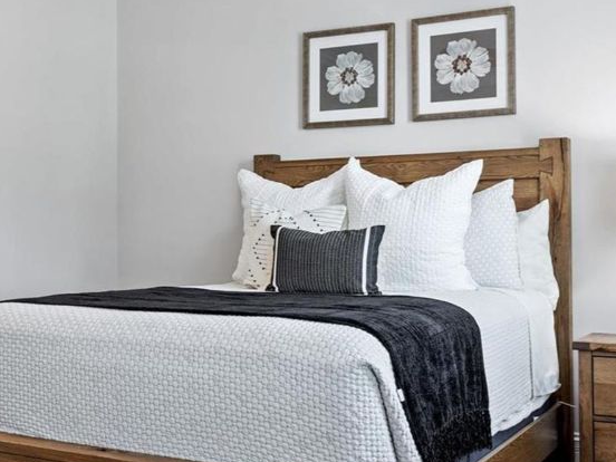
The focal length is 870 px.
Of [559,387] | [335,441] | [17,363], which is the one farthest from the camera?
[559,387]

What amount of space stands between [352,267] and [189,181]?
1.74 metres

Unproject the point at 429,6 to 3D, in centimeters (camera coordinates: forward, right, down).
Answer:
(418, 57, -107)

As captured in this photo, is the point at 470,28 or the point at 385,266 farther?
the point at 470,28

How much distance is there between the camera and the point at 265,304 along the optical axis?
8.66 feet

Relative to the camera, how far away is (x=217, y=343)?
2186 millimetres

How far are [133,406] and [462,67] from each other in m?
2.49

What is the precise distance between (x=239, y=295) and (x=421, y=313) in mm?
834

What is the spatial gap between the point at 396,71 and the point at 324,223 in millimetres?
966

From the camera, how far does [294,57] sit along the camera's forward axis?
14.8ft

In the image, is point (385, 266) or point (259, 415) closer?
point (259, 415)

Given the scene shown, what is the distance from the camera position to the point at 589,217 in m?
3.78

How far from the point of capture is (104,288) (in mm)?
4870

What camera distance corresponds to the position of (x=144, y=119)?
4919mm

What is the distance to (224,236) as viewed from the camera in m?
4.67

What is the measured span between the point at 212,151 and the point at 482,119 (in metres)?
1.48

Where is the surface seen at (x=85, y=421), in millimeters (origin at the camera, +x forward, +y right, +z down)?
(2335, -606, 518)

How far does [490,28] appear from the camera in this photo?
402cm

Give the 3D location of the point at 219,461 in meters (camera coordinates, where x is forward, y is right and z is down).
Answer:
(2.13, -0.22, 0.57)

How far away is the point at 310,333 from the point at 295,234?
140 centimetres

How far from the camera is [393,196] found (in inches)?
144

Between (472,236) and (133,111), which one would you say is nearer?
(472,236)

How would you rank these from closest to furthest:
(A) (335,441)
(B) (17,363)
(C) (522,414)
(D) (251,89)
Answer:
(A) (335,441) < (B) (17,363) < (C) (522,414) < (D) (251,89)
